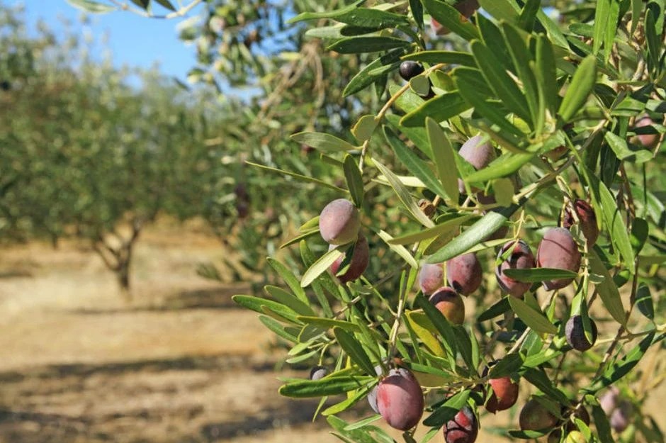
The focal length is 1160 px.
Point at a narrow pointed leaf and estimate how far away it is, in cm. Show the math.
Position in the image: (298, 176)
Edges: (245, 161), (346, 191)
Apparent size = √((346 - 245)² + (191 - 161)²) = 105 px
Real size ≈ 4.2 cm
Distance from the camera = focal length × real size / apparent size = 1160 × 4.2 / 105 = 46.4 cm
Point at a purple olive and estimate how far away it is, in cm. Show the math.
Position in the image: (558, 255)
Edges: (557, 227), (559, 288)
Apparent size = √((559 - 557)² + (288 - 227)²) = 61 px
Real size ≈ 2.4 cm
Distance from the camera = focal length × real size / apparent size = 1160 × 2.4 / 61 = 45.6 cm
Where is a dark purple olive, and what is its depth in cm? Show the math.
Position in the image: (514, 263)
Edges: (511, 294), (518, 240)
Apparent size = √((518 - 511)² + (294 - 240)²) = 54 px
Real size ≈ 2.3 cm
Distance from the camera = focal length × real size / apparent size = 1160 × 2.3 / 54 = 49.4 cm
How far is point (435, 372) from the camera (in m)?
0.482
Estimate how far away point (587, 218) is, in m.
0.476
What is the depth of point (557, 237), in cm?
45.9
